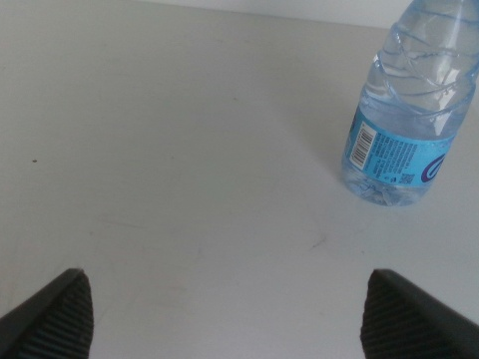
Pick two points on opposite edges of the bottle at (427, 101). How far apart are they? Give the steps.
True size ≈ 6.1 cm
Edges: (367, 78), (464, 115)
Apparent size = √((464 - 367)² + (115 - 78)²) = 104 px
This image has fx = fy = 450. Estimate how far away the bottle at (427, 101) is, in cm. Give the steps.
Depth = focal length × true size / apparent size = 450 × 6.1 / 104 = 26.4 cm
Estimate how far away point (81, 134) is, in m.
0.36
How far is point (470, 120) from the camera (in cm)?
42.3
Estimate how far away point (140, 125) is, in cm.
37.5
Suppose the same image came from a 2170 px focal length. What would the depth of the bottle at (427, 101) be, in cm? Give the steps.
Depth = focal length × true size / apparent size = 2170 × 6.1 / 104 = 127.3 cm
